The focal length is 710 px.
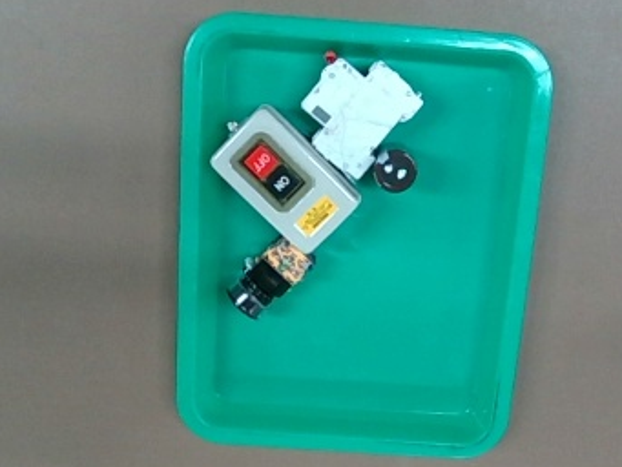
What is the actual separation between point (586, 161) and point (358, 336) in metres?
0.226

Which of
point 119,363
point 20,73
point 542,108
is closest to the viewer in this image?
point 542,108

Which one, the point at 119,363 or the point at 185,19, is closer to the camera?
the point at 185,19

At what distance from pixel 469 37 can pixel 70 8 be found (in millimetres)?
291

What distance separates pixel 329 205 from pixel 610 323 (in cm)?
25.6

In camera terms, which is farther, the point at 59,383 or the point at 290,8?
the point at 59,383

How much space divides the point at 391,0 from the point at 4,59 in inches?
11.42

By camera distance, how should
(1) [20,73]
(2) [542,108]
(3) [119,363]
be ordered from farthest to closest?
(3) [119,363] > (1) [20,73] > (2) [542,108]

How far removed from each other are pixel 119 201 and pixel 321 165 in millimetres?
170

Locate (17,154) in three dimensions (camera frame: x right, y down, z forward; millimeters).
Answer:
(-224, -61, 554)

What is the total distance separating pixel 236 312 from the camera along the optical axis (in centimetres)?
57.2

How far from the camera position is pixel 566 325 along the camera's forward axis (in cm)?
56.2

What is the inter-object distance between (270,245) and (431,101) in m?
0.162

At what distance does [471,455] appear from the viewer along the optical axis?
0.567m

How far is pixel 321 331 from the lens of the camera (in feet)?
1.880

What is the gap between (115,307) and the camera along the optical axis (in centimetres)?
57.9

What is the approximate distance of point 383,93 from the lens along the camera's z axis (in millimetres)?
493

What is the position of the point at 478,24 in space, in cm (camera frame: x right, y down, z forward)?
(12.4, -15.4, 51.2)

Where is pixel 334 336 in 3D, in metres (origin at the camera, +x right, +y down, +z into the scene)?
(0.020, 0.083, 0.573)

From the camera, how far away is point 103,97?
540 mm

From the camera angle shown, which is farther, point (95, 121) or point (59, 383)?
point (59, 383)

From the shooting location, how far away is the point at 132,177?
553mm

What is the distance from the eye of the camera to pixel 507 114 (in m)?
0.522
